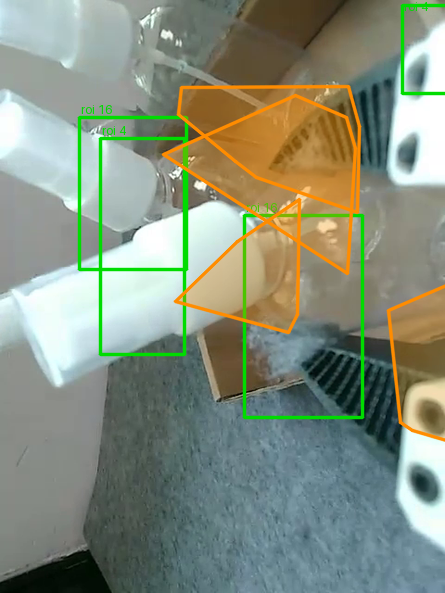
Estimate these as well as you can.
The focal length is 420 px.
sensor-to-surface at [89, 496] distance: 45 centimeters
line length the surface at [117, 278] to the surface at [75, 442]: 39 centimeters
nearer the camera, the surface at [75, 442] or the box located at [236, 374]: the box located at [236, 374]
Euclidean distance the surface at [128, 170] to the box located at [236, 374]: 13 centimeters
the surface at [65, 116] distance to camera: 32 centimeters
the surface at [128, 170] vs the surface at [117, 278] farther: the surface at [128, 170]
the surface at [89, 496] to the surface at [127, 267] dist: 45 centimeters
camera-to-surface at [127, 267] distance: 8 centimeters
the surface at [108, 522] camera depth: 42 centimeters
